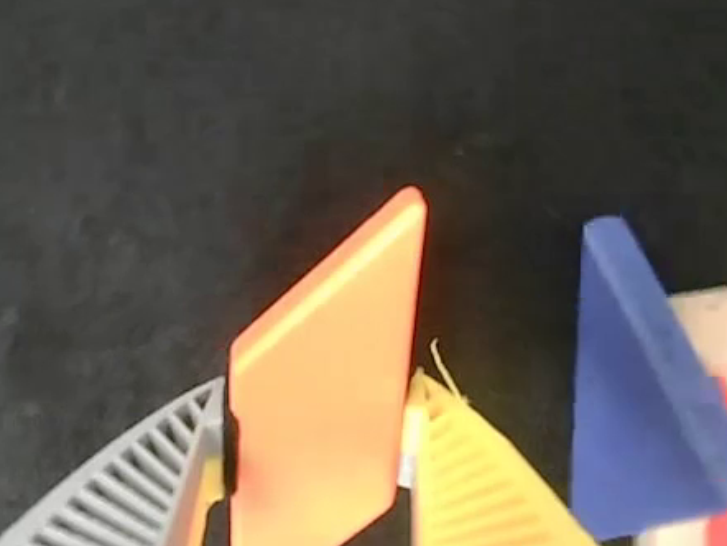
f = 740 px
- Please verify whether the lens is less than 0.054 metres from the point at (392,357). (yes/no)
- no
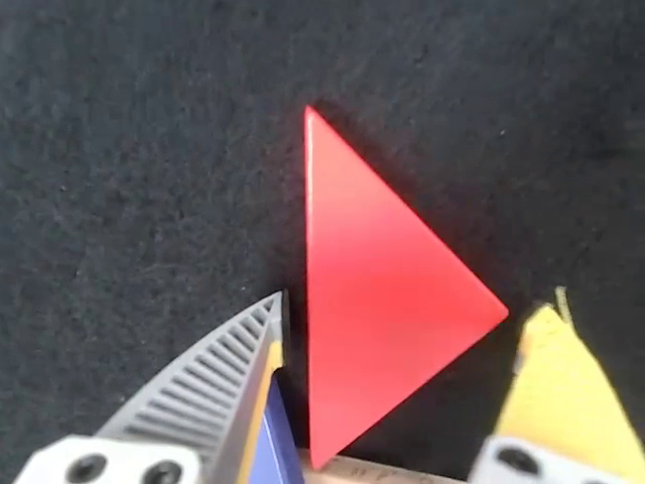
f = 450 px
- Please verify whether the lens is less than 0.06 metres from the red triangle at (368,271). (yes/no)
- no
